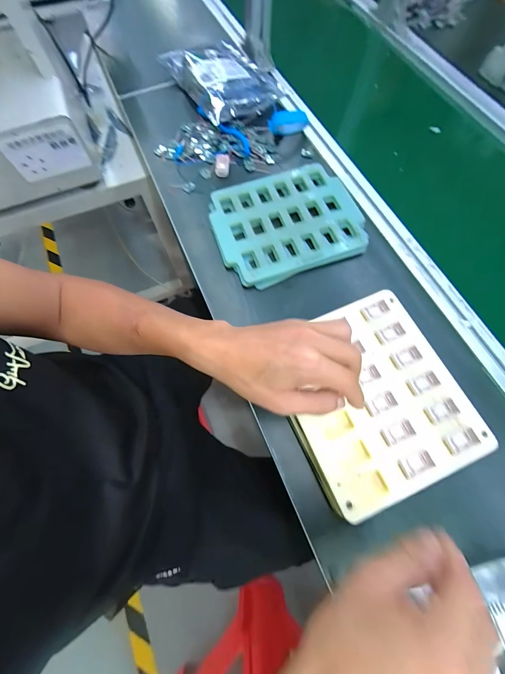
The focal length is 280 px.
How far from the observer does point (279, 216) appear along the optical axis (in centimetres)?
44.6

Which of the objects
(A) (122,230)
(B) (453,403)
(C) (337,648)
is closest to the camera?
(C) (337,648)

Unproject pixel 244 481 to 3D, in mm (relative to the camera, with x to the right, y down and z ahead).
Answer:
(-15, 241, 505)

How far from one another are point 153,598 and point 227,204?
103.5cm

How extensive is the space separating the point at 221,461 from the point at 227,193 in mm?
460

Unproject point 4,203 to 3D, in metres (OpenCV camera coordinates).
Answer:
(-0.512, -0.279, 0.549)

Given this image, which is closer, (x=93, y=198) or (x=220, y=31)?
(x=93, y=198)

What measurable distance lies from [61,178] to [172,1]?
790mm

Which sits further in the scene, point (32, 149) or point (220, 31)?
point (220, 31)

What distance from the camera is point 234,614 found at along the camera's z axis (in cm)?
80.2

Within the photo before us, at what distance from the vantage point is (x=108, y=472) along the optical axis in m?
0.32

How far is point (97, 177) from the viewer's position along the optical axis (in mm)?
551

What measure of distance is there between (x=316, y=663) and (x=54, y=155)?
0.72 meters

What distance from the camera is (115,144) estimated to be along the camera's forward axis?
62.6 centimetres

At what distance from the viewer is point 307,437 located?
312mm

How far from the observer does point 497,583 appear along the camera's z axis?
0.31 meters

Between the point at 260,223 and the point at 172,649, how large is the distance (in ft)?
3.33

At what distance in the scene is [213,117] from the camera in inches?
19.51

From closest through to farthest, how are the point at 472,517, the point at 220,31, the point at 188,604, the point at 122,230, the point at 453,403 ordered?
the point at 453,403 < the point at 472,517 < the point at 220,31 < the point at 188,604 < the point at 122,230

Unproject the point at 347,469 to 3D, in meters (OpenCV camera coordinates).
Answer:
(0.096, 0.132, 0.304)

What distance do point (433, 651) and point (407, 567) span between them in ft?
0.13

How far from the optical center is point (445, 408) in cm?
31.9

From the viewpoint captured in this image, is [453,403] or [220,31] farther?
[220,31]
